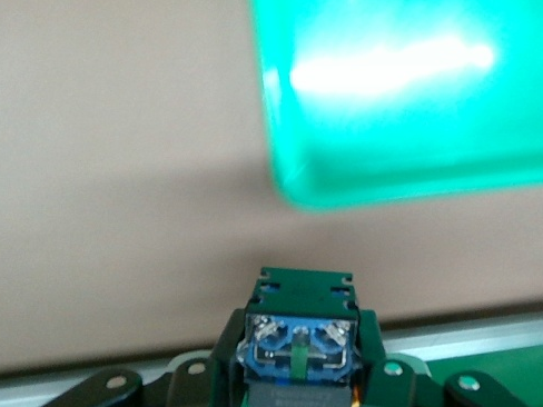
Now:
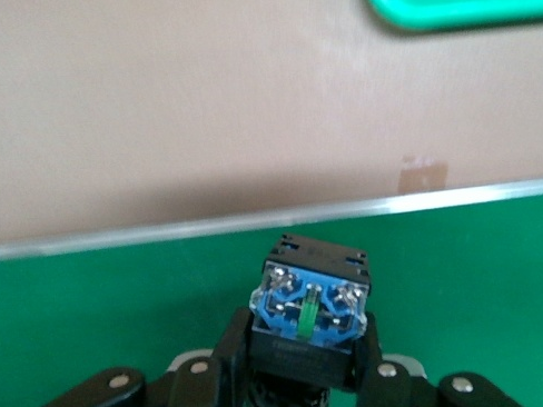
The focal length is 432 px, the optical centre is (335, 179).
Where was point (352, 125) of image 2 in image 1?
hidden
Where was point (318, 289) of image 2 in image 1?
moved
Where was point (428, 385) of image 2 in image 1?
on the gripper
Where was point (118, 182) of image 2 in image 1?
[86, 323]
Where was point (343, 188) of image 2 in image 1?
hidden
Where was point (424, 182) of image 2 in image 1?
hidden
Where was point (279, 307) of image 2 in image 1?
moved
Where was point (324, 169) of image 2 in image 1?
hidden
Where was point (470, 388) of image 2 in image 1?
on the gripper
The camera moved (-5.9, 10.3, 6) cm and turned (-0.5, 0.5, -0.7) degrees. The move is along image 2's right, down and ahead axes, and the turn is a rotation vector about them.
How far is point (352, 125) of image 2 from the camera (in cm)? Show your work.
Match in image 1: hidden, so can't triangulate
Depth by eye ≈ 26.3 cm
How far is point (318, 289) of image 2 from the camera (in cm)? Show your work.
Match in image 1: it moved, so can't triangulate
Depth by eye ≈ 13.5 cm
